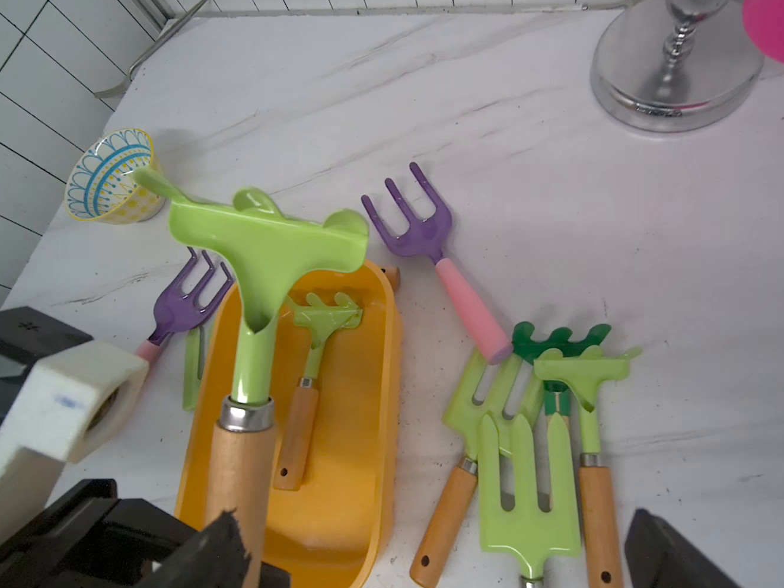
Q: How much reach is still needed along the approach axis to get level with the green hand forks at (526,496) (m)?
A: 0.140 m or so.
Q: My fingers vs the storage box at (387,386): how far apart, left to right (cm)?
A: Best guess: 4.1 cm to the left.
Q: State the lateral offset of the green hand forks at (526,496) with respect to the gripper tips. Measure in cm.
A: From here, 6.1 cm to the right.
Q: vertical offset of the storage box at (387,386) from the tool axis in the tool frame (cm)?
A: It's 9.1 cm down in the gripper's frame.
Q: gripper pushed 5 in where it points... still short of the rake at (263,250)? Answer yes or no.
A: no
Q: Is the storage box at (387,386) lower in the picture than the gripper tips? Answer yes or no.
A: No.
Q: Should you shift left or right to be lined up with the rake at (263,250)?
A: I'm going with left.
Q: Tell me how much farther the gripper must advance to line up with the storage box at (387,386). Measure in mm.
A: Around 178 mm to go.
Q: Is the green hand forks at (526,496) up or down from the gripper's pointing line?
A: The gripper should go down.
